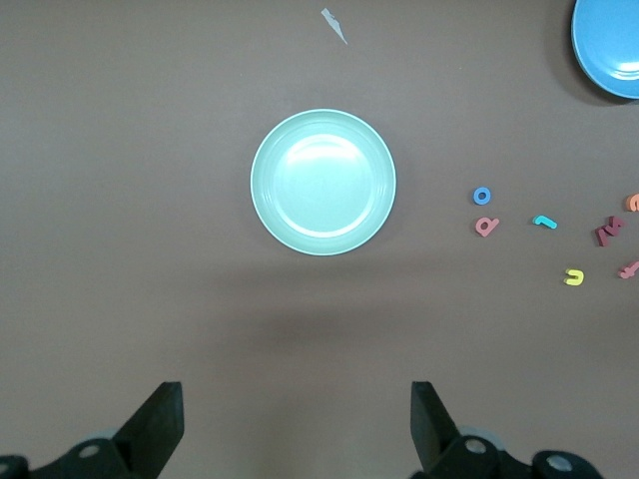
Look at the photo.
Euclidean distance to the blue plate at pixel x=322, y=174 from fingertips ... 16.2 inches.
